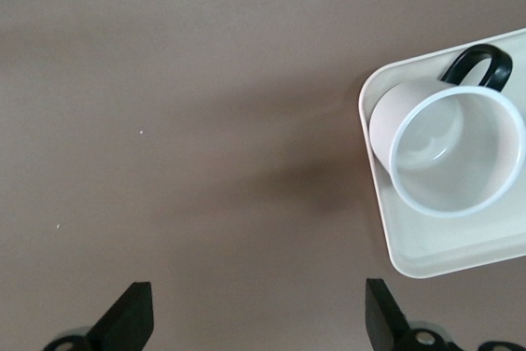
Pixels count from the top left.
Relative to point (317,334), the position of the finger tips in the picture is higher.
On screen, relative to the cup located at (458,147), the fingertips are lower.
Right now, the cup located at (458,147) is 25.0 centimeters from the gripper tips.
